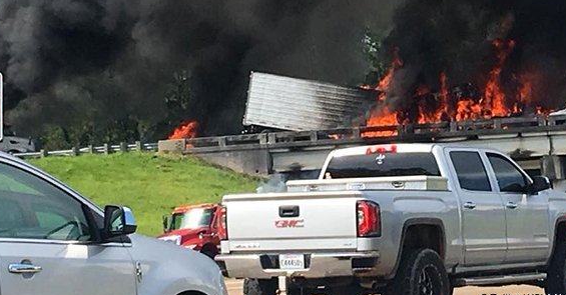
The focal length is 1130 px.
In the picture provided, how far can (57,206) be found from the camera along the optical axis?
6265 mm

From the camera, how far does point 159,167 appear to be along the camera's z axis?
165 feet

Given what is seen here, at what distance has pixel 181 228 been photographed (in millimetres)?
22019

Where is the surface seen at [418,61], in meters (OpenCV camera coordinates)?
(6.37, -4.06, 53.28)

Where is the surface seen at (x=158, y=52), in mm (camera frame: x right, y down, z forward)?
(-5557, -4257, 50593)

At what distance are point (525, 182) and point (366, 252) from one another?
2919mm

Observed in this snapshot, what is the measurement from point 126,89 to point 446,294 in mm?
45999

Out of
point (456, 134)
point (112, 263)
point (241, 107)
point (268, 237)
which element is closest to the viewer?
point (112, 263)

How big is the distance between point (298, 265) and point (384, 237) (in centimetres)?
86

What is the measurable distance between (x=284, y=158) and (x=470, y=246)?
40218 millimetres

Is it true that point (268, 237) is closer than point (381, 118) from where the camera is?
Yes

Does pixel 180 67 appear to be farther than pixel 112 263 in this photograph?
Yes

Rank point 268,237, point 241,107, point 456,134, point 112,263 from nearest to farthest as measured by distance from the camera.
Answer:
1. point 112,263
2. point 268,237
3. point 456,134
4. point 241,107

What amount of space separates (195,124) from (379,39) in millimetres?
12539

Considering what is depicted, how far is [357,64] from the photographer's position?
6211cm

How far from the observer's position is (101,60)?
165ft

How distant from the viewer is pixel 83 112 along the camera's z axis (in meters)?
57.8

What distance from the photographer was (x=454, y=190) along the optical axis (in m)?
11.3

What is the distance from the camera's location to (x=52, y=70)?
47.1 meters

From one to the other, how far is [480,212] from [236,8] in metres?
41.5

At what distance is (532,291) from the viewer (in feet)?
49.7

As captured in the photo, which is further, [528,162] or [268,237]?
[528,162]

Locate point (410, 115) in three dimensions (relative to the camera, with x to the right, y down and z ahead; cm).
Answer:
(595, -150, 5291)
